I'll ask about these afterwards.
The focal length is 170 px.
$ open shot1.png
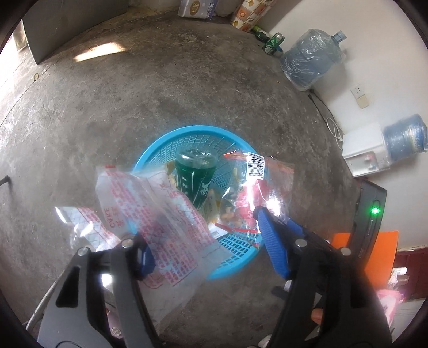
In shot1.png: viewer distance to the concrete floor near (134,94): 427 mm
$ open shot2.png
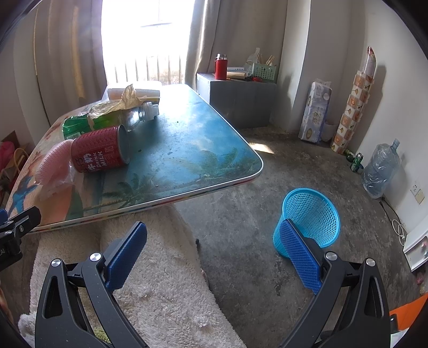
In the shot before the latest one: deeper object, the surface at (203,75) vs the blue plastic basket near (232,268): the surface at (203,75)
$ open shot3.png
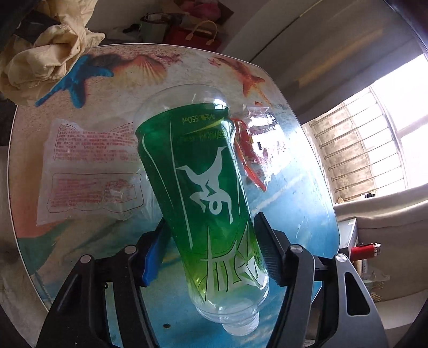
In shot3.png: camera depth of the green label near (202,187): 93 mm
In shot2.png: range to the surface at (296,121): 1222 mm
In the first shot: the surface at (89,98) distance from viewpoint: 364 mm
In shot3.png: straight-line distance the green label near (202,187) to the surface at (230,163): 22 mm
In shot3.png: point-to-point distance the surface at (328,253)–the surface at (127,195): 442 mm
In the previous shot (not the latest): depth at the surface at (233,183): 232 mm
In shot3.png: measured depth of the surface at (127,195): 144 mm
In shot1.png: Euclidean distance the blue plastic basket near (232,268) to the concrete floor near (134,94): 522 mm
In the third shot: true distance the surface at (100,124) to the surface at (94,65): 120 mm
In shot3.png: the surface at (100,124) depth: 146 mm
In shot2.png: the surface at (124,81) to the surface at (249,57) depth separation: 687 mm
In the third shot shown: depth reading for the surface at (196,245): 95 mm
